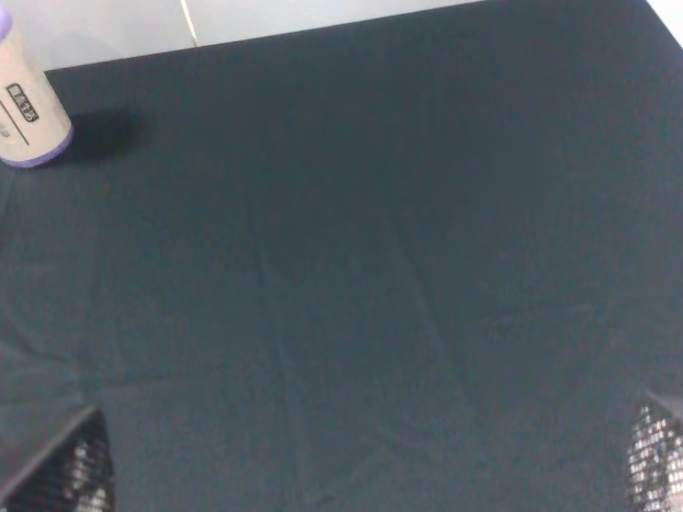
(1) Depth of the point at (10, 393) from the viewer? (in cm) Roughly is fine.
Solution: Around 38 cm.
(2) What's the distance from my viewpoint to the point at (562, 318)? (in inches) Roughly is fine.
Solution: About 15 in.
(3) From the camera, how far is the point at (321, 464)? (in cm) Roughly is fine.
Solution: Somewhere near 33 cm.
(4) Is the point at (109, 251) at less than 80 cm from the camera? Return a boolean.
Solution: true
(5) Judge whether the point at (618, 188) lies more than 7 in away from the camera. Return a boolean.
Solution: true
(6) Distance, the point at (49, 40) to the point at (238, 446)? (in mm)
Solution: Straight line: 400 mm.
